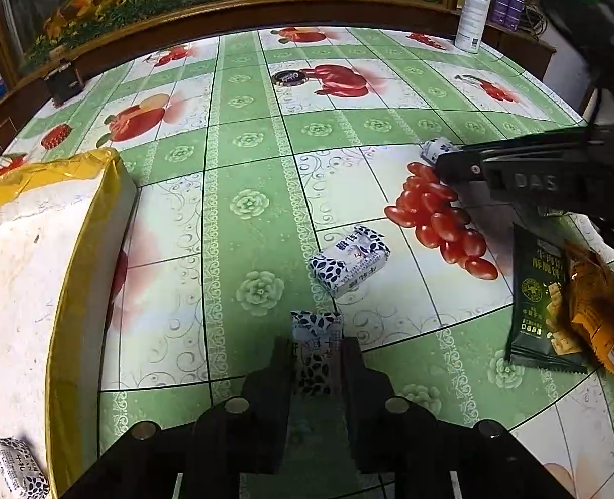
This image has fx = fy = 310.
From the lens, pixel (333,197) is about 0.179 m away.
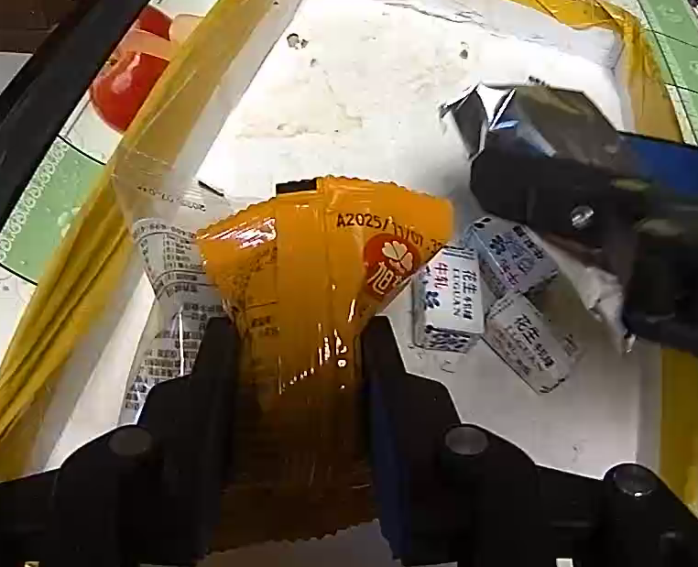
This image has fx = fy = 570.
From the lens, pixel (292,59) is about 0.247 m away.
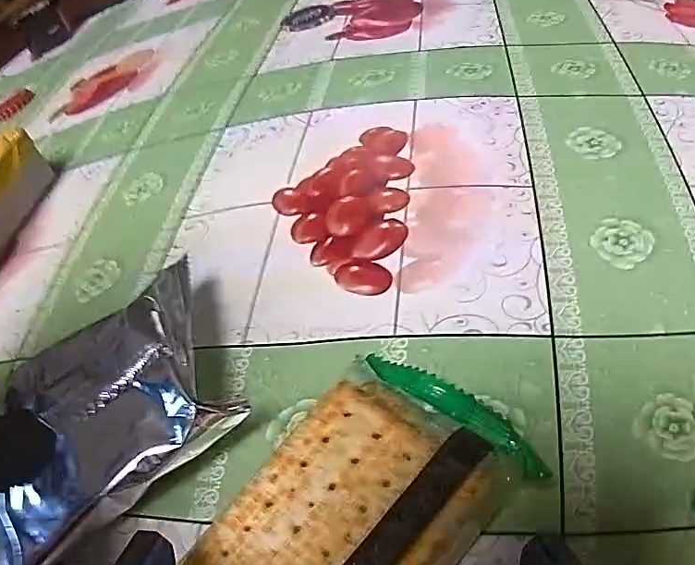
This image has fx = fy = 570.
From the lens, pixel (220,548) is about 0.117 m away.
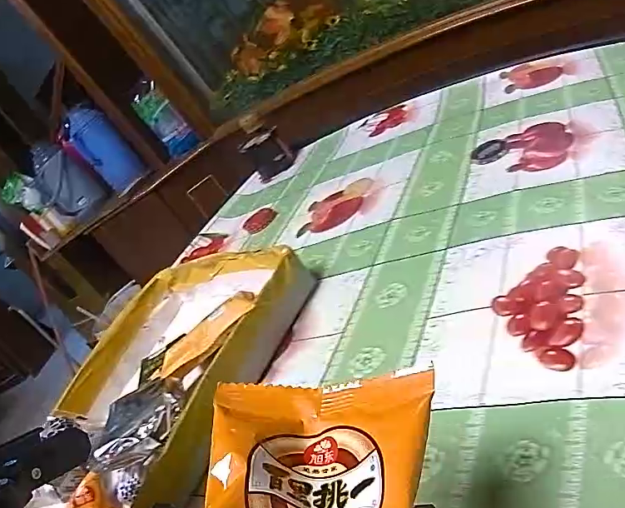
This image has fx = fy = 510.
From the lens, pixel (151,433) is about 0.301 m away.
